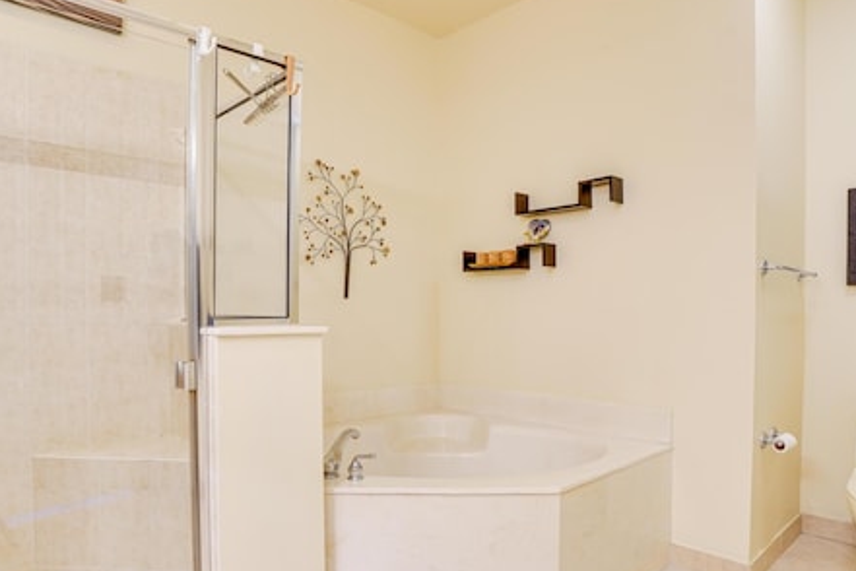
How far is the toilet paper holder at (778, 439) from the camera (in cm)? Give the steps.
Edge pixels: (760, 436), (797, 445)
Actual size ≈ 15.8 cm
Apparent size = √((797 - 760)² + (445 - 436)²) = 38 px
Focal length ≈ 600 px
Distance = focal length × actual size / apparent size = 600 × 15.8 / 38 = 249.5 cm
